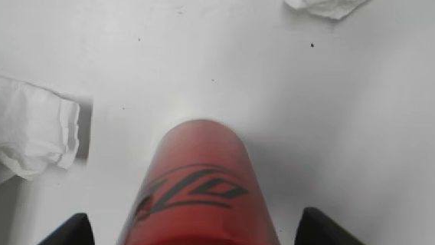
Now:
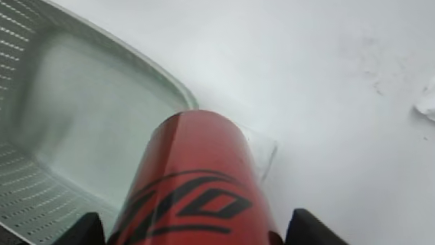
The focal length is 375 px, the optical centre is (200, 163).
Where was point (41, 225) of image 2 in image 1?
out of view
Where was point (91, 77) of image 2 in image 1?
out of view
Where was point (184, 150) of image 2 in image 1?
moved
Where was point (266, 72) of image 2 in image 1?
out of view
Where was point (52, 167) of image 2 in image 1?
out of view
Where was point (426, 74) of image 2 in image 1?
out of view
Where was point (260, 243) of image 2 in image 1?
on the gripper
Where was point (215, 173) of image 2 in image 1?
moved
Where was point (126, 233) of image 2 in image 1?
on the gripper
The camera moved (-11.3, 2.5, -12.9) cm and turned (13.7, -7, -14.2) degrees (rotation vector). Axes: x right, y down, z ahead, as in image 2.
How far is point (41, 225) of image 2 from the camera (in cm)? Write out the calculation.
Same point in image 1: out of view, so can't triangulate
Depth by eye ≈ 33.6 cm
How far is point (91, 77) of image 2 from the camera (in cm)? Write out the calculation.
Same point in image 1: out of view, so can't triangulate
Depth by eye ≈ 37.9 cm
